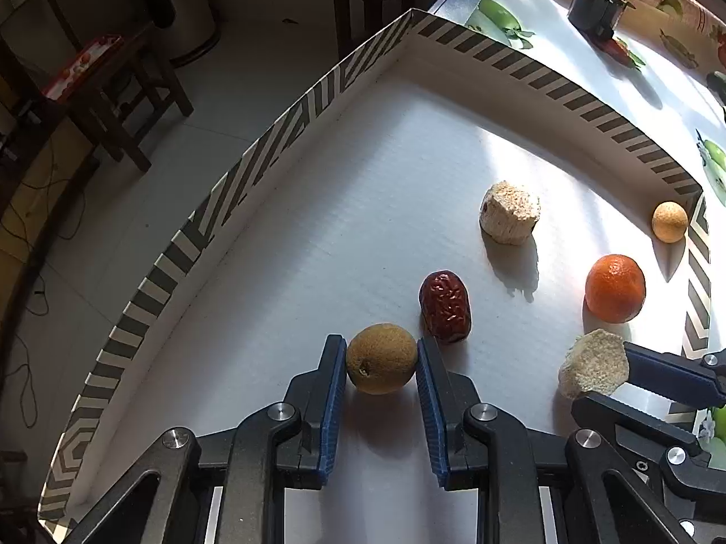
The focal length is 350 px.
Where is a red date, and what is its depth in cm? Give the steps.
Location: (445, 306)
Edges: (439, 271), (450, 344)
Size in the image = sqrt((450 - 439)^2 + (344 - 271)^2) = 74 px
Physical size ≈ 2.9 cm
Depth = focal length * physical size / size in the image = 350 * 2.9 / 74 = 13.7 cm
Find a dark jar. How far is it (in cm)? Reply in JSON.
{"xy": [596, 3], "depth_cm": 22.6}
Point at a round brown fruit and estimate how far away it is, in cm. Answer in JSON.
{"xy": [381, 358], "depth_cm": 10.9}
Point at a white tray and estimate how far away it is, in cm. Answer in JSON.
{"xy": [293, 133], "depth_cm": 14.2}
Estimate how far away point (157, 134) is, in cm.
114.7
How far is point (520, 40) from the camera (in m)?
0.235
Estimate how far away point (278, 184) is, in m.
0.155
